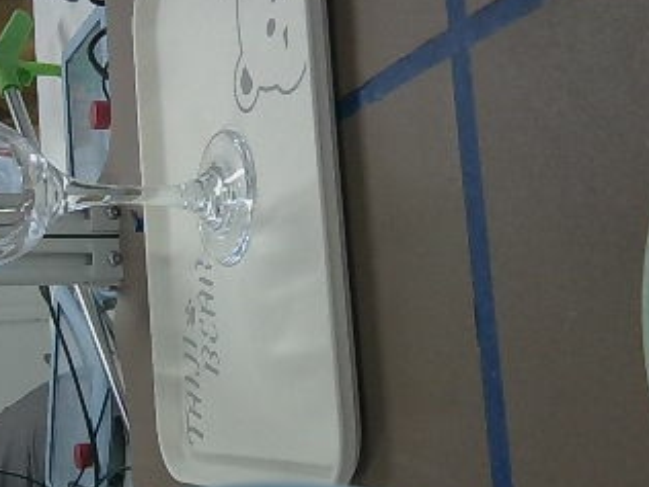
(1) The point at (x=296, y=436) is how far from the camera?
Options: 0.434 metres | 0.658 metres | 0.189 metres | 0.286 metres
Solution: 0.434 metres
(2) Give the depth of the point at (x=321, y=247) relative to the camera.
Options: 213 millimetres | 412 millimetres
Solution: 412 millimetres
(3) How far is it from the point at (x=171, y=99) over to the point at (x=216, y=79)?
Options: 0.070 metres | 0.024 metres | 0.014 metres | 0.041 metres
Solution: 0.070 metres
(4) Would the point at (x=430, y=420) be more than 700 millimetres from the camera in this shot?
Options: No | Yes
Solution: No
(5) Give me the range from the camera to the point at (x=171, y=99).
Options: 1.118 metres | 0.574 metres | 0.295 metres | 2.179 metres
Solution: 0.574 metres
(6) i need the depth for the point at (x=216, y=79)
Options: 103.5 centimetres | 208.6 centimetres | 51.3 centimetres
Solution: 51.3 centimetres
